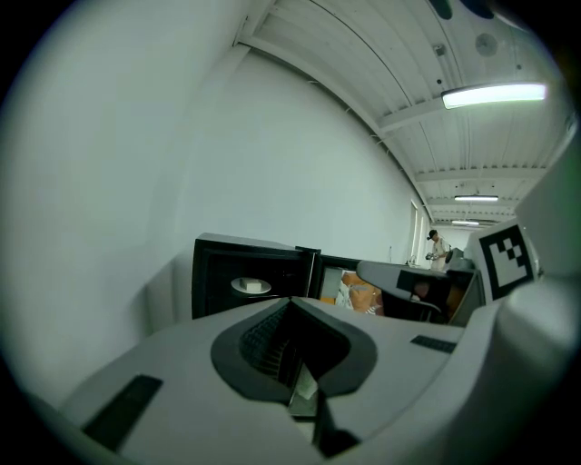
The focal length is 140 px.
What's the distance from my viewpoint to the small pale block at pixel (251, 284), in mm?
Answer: 464 millimetres.
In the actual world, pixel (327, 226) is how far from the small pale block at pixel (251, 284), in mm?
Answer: Roughly 869 millimetres in a straight line.
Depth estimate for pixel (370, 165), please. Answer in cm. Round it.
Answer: The camera is 152 centimetres from pixel (370, 165).
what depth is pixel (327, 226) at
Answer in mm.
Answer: About 1166 millimetres.
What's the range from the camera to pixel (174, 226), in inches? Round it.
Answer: Somewhere near 24 inches.
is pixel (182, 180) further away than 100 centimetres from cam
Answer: No.
